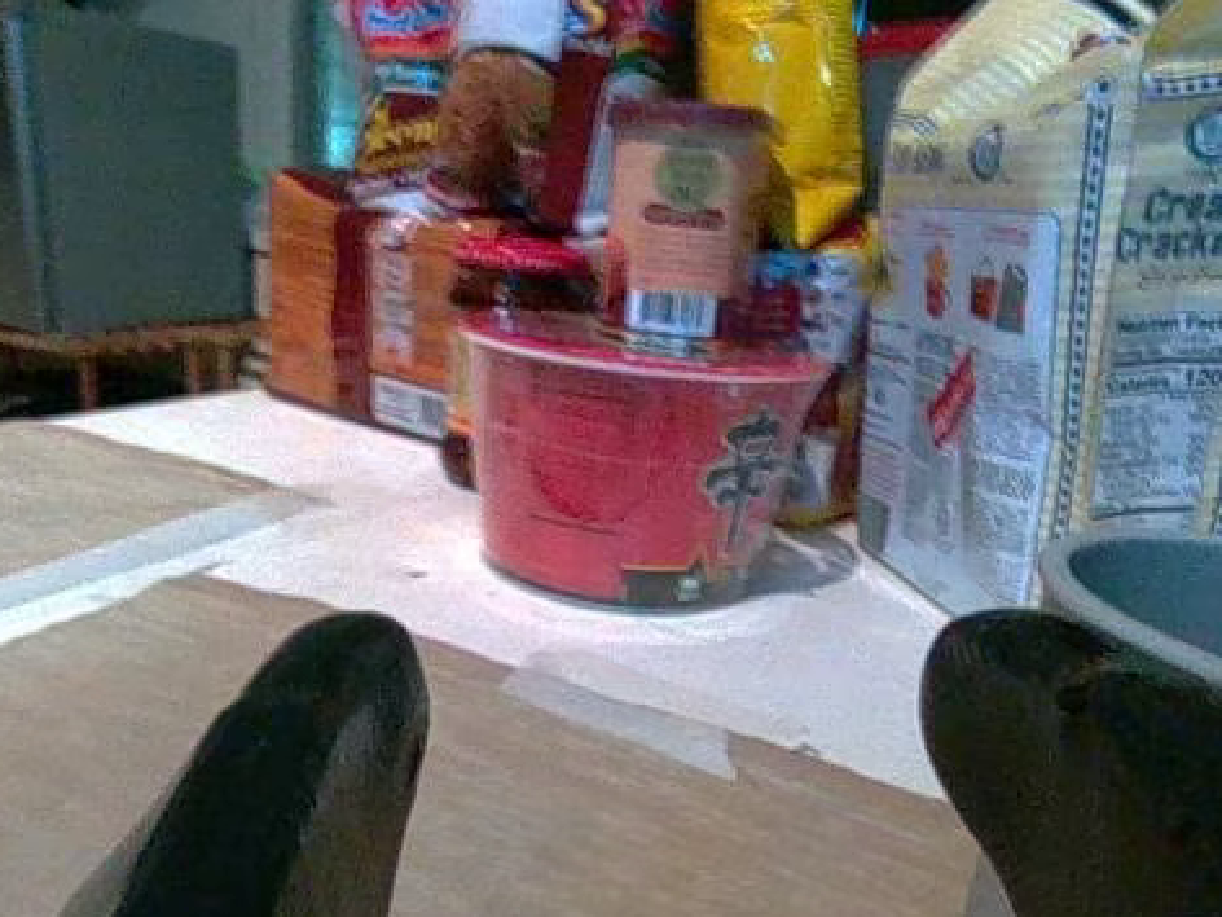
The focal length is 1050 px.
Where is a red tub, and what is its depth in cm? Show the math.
Location: (630, 464)
Opposite edges: (477, 440), (781, 490)
Size in pixels = sqrt((781 - 477)**2 + (490 - 440)**2) = 308 px
True size ~ 10.6 cm
Distance = focal length * true size / size in pixels = 1050 * 10.6 / 308 = 36.1 cm
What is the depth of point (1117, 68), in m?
0.276
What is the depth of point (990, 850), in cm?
9.7
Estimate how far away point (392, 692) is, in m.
0.096
